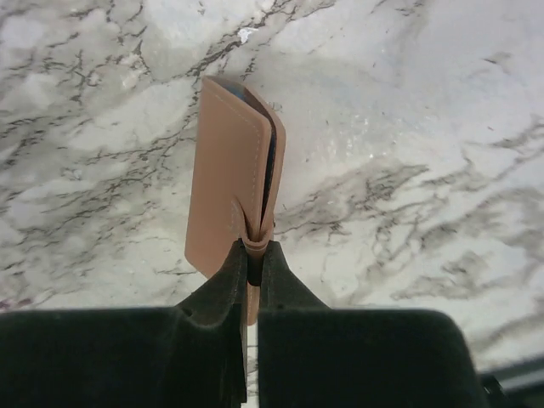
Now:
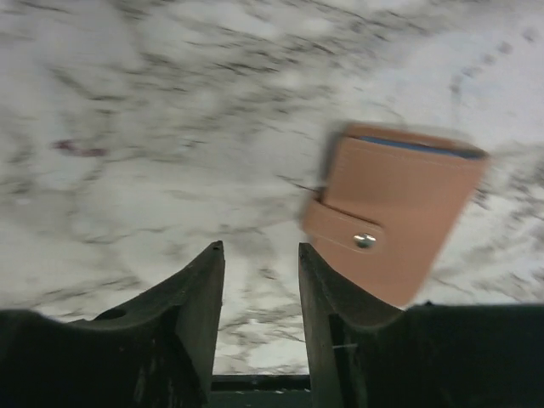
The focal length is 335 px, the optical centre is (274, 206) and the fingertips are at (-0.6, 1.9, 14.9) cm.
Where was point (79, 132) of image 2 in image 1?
[8, 292]
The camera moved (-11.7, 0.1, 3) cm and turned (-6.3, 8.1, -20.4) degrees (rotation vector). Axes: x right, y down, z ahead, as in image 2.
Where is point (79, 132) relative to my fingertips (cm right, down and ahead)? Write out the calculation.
Match in image 1: (8, 292)
Lens distortion: small
Without the rotation = (8, 292) rotated by (6.3, -8.1, 20.4) degrees = (-86, 144)
Disparity in x = -86 - 79 = -165 px
Pixels from centre = -86 - 274 = -360 px
Depth = (focal length · move right - pixels from centre · move ahead) / disparity = (335 · (-11.7) - (-360) · 3) / (-165) = (-3919.5 - (-1080)) / (-165) = -2839.5 / (-165) = 17.2 cm
Right of the camera ≈ -10.2 cm
Down from the camera ≈ -3.9 cm
Offset = (right, down, depth) - fingertips = (-10.2, -3.9, 17.2) - (-0.6, 1.9, 14.9) = (-9.6, -5.8, 2.3) cm
Is that point where the fingertips would close? no
